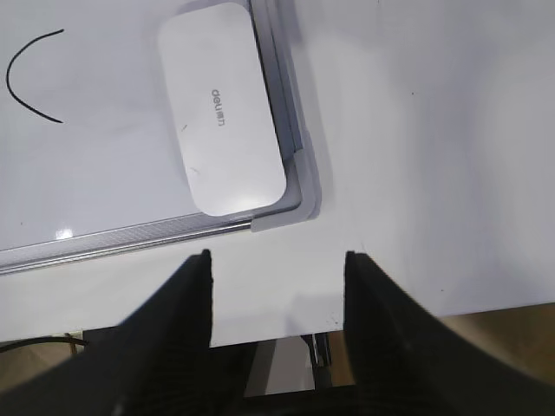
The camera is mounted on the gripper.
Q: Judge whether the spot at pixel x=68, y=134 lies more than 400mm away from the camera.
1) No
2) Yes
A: 1
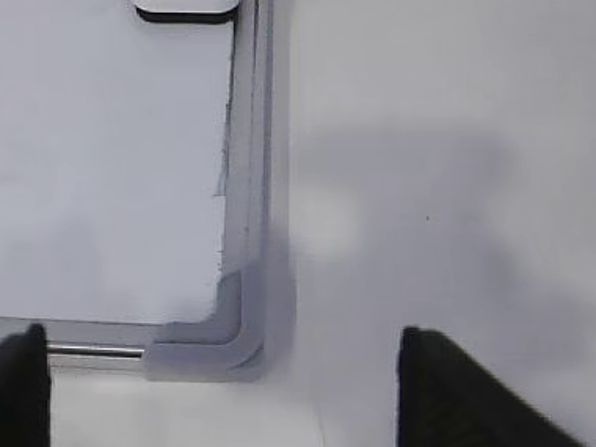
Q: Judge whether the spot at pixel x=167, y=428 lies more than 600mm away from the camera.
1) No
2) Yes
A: 1
